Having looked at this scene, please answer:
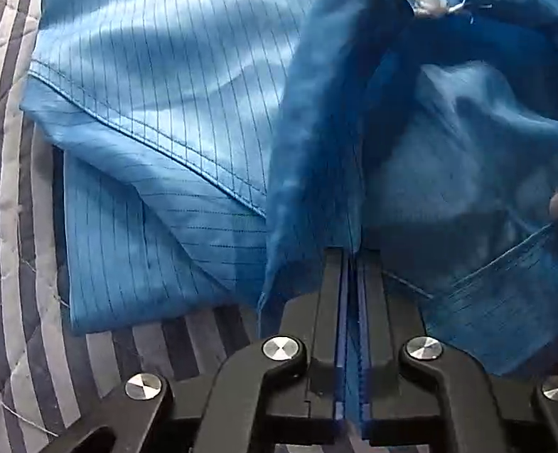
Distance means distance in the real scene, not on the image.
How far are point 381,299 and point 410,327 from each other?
0.01 metres

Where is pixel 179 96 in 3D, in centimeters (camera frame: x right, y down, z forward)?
(-4.3, -5.3, 17.5)

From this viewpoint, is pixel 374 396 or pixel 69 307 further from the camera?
pixel 69 307

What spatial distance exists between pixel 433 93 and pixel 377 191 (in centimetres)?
4.1

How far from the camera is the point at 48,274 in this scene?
0.561 feet

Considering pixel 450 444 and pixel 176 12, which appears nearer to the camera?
pixel 450 444

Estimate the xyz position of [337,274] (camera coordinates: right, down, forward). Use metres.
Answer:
(0.014, 0.012, 0.110)

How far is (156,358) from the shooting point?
16.1 centimetres

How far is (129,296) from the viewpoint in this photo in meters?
0.15

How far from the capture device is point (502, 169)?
13.5 cm

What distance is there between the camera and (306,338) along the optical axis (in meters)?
0.09

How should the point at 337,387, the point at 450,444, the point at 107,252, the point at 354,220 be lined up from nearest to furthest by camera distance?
the point at 450,444 < the point at 337,387 < the point at 354,220 < the point at 107,252

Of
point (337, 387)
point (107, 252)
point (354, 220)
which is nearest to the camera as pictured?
point (337, 387)

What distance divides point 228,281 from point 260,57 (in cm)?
9.4

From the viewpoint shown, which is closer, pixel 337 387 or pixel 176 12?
pixel 337 387

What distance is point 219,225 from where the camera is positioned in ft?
0.50

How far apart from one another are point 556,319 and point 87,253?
0.18 m

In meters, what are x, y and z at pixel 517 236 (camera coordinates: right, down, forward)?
(0.082, 0.006, 0.136)

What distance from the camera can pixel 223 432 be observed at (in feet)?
0.20

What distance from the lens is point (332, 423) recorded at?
7.0cm

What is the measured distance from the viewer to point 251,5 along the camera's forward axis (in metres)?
0.18

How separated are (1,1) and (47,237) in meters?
0.19

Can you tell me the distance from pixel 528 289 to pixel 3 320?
8.39 inches
